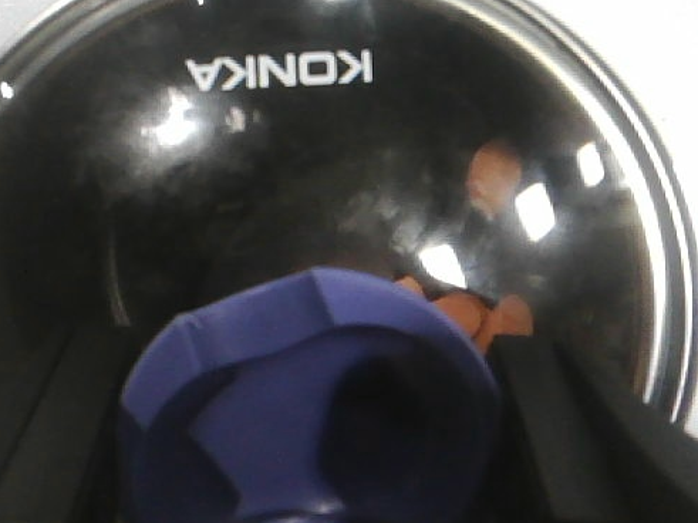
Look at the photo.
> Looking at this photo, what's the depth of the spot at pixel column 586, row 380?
From the lens, the spot at pixel column 586, row 380 is about 9.8 cm away.
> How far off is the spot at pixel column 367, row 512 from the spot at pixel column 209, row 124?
Going straight from the spot at pixel column 209, row 124 to the spot at pixel column 367, row 512 covers 9.4 cm.
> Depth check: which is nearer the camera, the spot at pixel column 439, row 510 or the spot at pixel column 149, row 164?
Checking the spot at pixel column 439, row 510 against the spot at pixel column 149, row 164, the one with less depth is the spot at pixel column 439, row 510.
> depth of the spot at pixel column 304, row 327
The picture puts the spot at pixel column 304, row 327 at a depth of 9.3 cm.
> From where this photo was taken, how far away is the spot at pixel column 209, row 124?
In this image, the depth of the spot at pixel column 209, row 124 is roughly 15.9 cm.
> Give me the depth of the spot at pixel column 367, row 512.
The camera is separated from the spot at pixel column 367, row 512 by 10.3 cm.
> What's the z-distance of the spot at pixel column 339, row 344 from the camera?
The z-distance from the camera to the spot at pixel column 339, row 344 is 9.6 cm.
